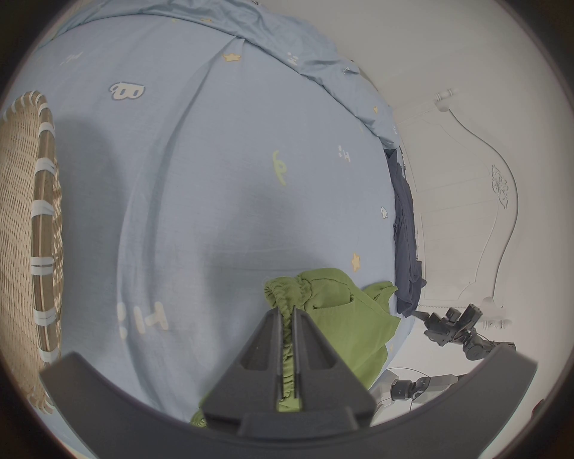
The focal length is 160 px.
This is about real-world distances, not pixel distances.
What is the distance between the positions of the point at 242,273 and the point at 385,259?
403mm

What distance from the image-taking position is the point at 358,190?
33.7cm

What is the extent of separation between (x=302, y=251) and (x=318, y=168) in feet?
0.488

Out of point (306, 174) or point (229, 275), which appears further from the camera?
point (306, 174)

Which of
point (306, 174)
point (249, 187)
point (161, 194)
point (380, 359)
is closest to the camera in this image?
point (161, 194)

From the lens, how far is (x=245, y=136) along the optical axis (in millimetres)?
179

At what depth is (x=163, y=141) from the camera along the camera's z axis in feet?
0.388

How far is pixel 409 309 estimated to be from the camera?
50.5cm

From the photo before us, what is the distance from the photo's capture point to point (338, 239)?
264 mm

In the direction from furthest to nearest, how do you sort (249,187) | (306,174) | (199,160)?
(306,174) → (249,187) → (199,160)

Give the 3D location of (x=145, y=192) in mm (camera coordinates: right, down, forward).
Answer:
(-127, -33, 107)

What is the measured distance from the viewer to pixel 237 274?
15.4 centimetres

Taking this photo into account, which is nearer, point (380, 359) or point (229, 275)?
point (229, 275)

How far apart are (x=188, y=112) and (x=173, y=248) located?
15.5 centimetres

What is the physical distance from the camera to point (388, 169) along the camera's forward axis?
21.64 inches

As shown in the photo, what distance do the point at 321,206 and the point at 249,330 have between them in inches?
8.04

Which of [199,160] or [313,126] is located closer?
[199,160]

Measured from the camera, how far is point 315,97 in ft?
0.990

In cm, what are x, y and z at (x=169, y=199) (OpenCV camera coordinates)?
(-10.9, -2.8, 12.2)

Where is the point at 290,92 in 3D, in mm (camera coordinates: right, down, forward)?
(7, -276, 248)

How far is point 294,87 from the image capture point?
0.260m

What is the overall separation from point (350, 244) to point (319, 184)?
5.14 inches
